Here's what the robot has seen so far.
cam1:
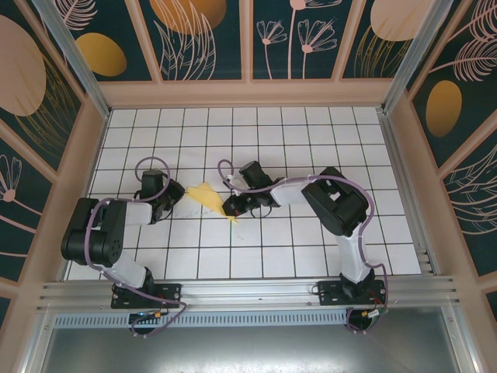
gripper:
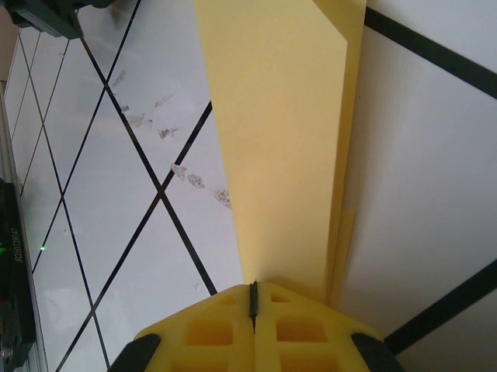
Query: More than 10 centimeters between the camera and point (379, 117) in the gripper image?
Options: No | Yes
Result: No
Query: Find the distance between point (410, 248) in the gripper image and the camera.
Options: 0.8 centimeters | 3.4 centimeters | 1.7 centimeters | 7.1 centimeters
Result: 7.1 centimeters
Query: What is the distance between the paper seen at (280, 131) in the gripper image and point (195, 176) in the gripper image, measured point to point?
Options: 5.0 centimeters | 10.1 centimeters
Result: 5.0 centimeters
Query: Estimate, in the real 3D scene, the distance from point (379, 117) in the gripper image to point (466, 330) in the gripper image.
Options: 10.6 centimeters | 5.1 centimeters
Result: 5.1 centimeters
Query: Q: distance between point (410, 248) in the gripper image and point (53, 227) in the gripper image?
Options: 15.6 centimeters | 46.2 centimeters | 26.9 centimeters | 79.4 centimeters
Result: 26.9 centimeters
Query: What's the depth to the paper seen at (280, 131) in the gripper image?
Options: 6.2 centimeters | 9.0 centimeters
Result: 9.0 centimeters
